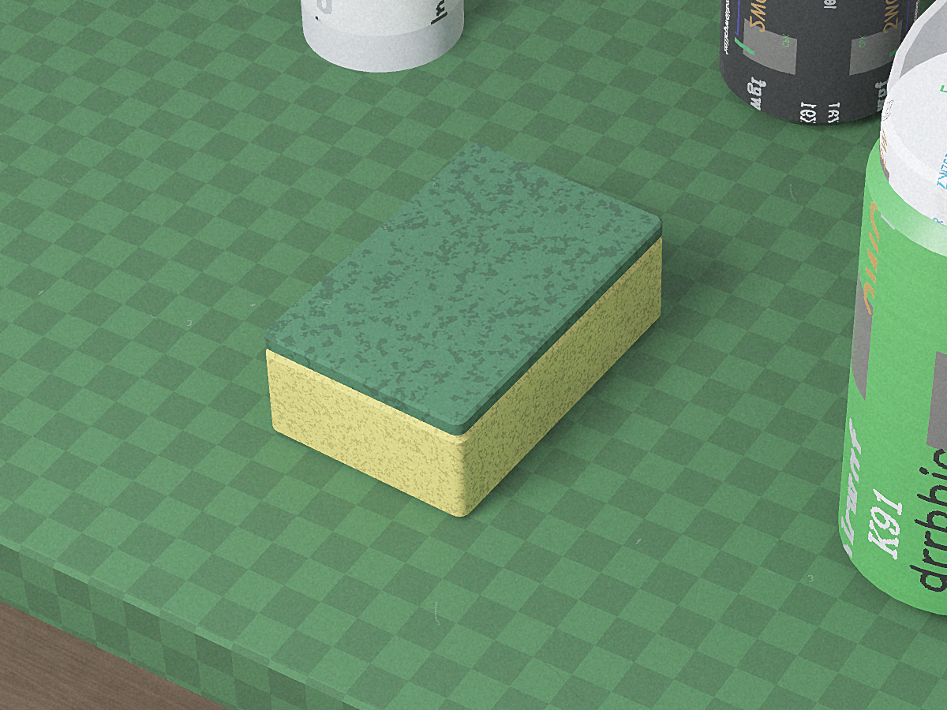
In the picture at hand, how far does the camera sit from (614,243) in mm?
895

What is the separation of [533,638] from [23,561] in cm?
14.9

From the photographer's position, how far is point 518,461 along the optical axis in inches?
34.64

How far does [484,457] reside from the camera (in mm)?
860

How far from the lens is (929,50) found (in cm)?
93.4

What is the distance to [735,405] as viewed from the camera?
89.9 cm

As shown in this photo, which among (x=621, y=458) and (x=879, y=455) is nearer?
(x=879, y=455)

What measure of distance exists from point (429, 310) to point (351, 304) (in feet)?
0.07

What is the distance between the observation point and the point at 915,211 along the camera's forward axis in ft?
2.47

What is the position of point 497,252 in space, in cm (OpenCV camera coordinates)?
(0.7, -3.0, 89.3)

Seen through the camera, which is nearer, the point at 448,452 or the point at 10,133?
the point at 448,452

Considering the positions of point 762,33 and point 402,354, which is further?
point 762,33

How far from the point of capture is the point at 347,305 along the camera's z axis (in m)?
0.88

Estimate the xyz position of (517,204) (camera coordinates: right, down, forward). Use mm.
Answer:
(13, -45, 909)

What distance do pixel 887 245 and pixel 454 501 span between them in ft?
0.53

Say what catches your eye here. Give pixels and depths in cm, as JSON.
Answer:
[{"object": "sponge", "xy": [465, 326], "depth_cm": 86.9}]

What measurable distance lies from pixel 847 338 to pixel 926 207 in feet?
0.58

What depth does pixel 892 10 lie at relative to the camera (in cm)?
96.7
